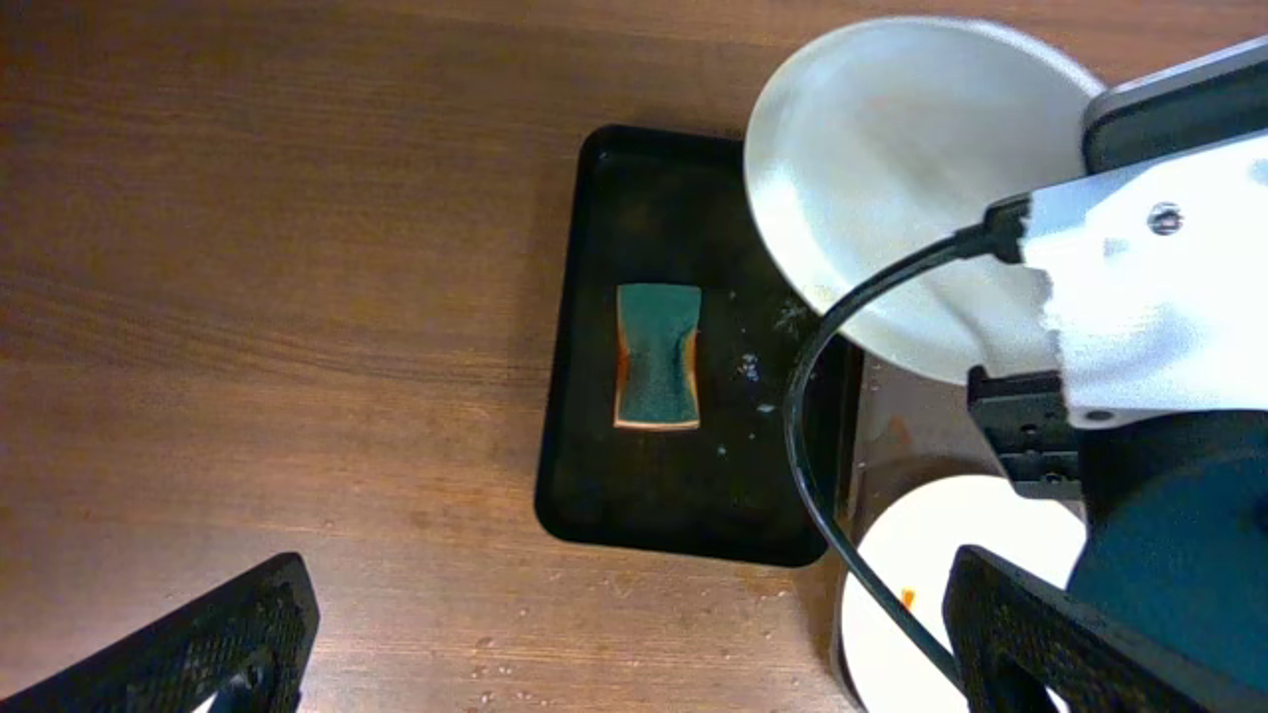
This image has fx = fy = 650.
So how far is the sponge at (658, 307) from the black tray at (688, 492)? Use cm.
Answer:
12.7 centimetres.
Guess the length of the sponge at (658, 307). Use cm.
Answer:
9.3 centimetres.
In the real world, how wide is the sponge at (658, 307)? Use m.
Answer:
0.049 metres.
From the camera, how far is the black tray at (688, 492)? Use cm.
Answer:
43.8 centimetres.
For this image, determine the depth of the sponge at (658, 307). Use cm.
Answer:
42.4 centimetres.
